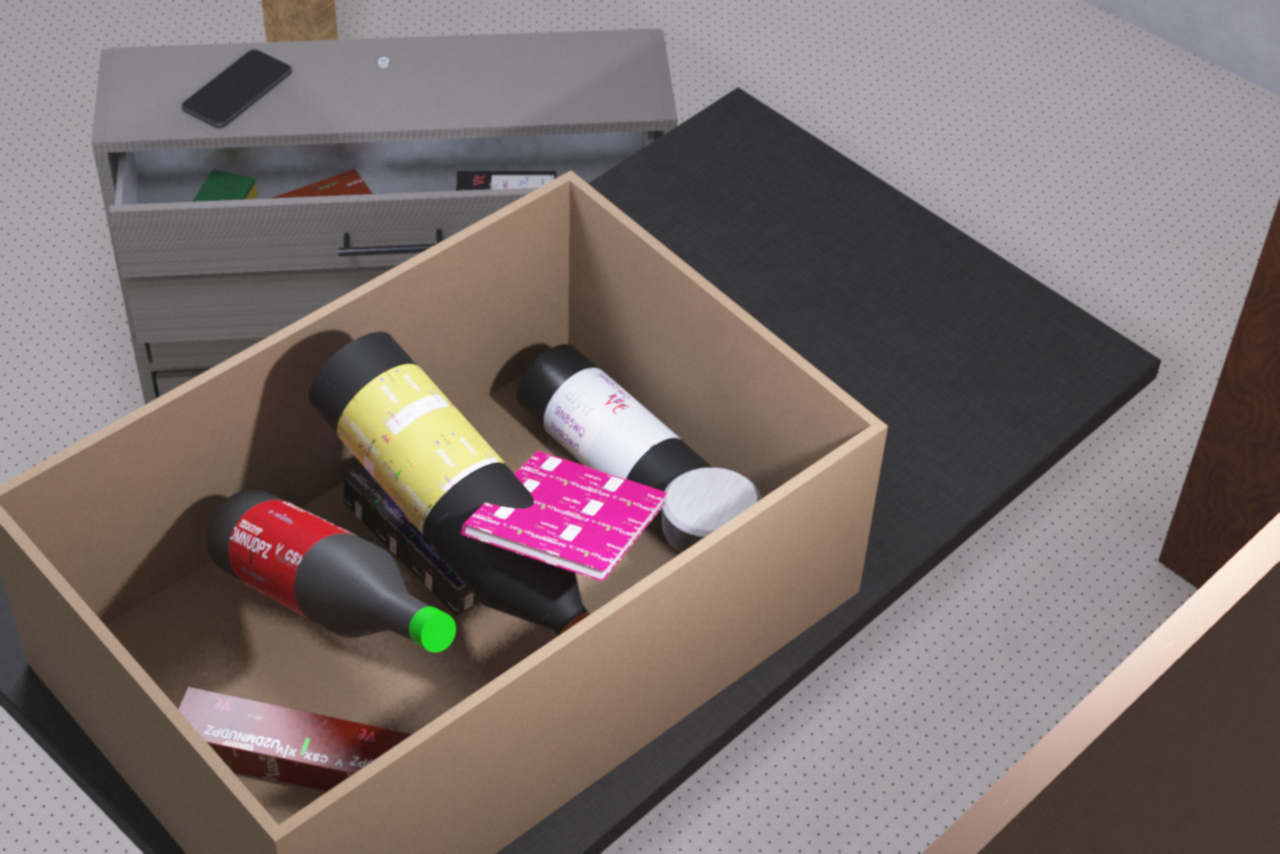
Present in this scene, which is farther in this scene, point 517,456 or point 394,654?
point 517,456

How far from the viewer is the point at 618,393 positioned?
1.99 m

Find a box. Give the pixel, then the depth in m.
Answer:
[285,739], 1.776 m

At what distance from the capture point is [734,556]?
1.73 m

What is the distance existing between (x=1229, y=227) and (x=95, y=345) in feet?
6.10

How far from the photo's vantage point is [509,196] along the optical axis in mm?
2695

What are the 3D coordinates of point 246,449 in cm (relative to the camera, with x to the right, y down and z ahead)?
(-33.7, 1.9, 188.0)

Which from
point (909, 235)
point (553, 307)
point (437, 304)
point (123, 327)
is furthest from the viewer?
point (123, 327)

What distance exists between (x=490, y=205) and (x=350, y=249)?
0.18 metres

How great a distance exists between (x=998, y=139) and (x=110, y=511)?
232.4 centimetres

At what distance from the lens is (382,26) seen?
3.95 metres

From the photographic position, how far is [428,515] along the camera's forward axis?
1.75 metres

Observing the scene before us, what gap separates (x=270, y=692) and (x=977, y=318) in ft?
2.61

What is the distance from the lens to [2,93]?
12.455 ft

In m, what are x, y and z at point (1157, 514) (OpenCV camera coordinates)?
(0.765, 0.129, 3.245)

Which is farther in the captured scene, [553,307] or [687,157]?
[687,157]

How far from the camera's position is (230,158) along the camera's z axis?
112.07 inches

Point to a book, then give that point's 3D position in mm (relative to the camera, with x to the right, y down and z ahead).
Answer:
[570, 516], at (-55, 71, 1741)

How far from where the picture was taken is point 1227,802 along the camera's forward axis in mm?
1599
